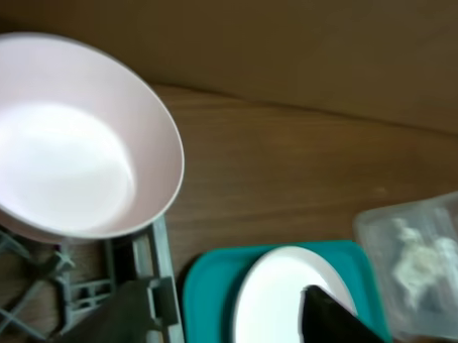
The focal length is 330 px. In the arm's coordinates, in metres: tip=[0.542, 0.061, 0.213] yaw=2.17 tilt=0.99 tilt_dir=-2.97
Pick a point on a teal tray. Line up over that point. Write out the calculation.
Teal tray: pixel (204, 304)
Going straight down, the gripper lands at: (80, 312)
Gap right in the image ≈ 0.114 m
Gap up in the image ≈ 0.011 m
Image right, in the arm's axes = (cos(yaw), sin(yaw)) = (cos(2.17), sin(2.17)) = (-0.564, 0.826)
Image up, in the arm's axes = (-sin(yaw), cos(yaw)) = (-0.826, -0.564)
Move = gap right × image right + gap up × image up = 0.114 × (-0.564, 0.826) + 0.011 × (-0.826, -0.564) = (-0.073, 0.088) m
Target = tip + move = (0.542, 0.061) + (-0.073, 0.088) = (0.469, 0.149) m
Length of the move = √((-0.073)² + 0.088²) = 0.114 m
Lined up before the move (within 0.02 m)? 0.114 ≥ 0.02, so no
